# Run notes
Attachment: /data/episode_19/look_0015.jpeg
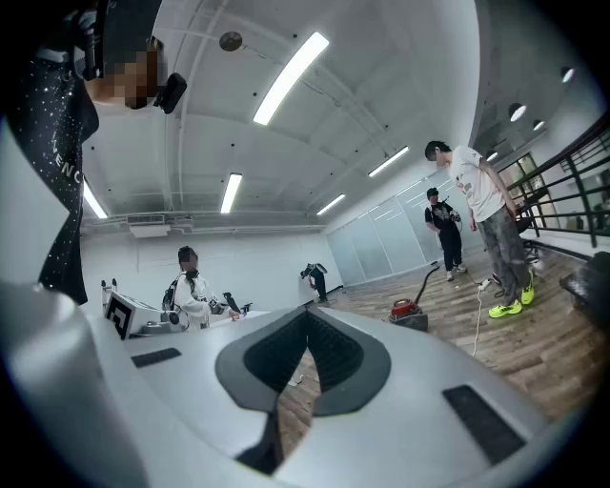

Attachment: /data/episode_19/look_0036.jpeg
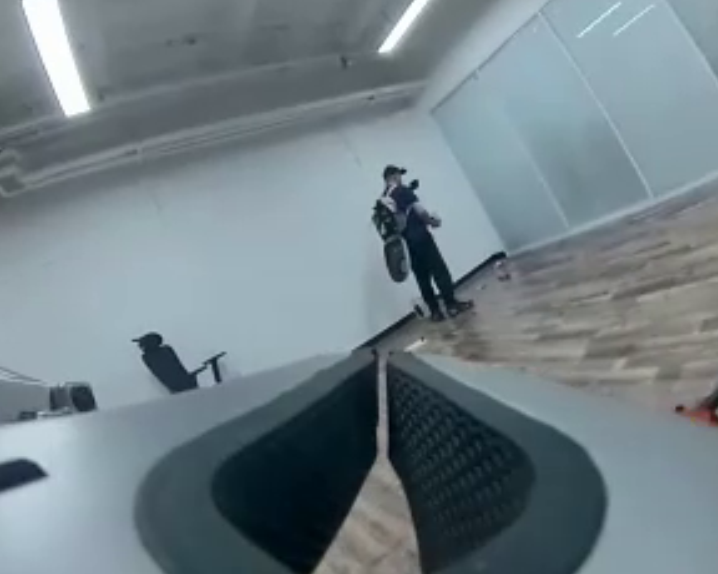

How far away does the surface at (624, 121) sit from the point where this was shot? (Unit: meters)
3.11 m
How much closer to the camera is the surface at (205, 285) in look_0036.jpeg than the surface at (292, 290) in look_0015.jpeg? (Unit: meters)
0.90 m
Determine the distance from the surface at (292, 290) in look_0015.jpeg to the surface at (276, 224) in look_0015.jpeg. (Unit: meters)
2.47 m
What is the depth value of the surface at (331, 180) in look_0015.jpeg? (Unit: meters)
4.76 m
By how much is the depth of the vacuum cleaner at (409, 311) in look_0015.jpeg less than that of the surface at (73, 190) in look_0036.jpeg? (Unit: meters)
2.37 m
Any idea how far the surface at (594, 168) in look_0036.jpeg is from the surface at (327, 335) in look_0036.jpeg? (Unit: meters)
3.57 m
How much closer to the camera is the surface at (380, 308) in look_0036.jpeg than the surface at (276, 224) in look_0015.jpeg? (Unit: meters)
0.71 m
